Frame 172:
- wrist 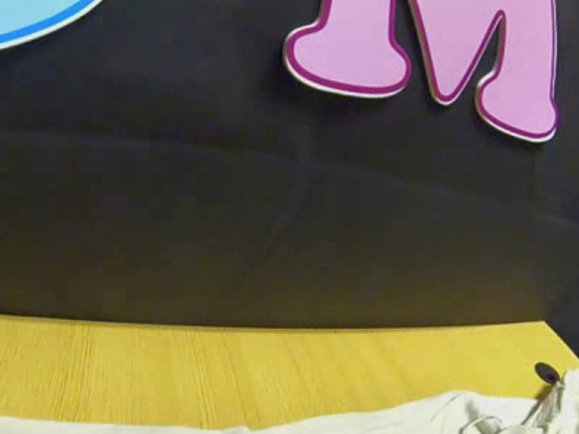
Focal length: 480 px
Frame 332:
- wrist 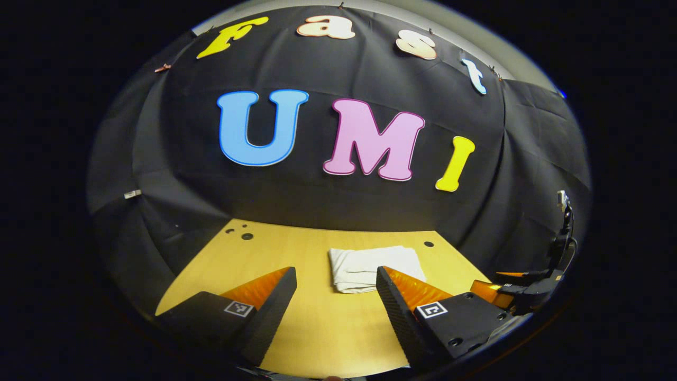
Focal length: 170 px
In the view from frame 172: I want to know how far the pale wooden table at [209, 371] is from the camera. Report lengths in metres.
About 0.482 metres.

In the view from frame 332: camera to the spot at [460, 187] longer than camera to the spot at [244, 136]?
Yes.

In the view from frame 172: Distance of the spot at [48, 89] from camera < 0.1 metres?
No.

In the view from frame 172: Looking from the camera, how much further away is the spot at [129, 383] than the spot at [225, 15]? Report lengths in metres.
About 0.109 metres.

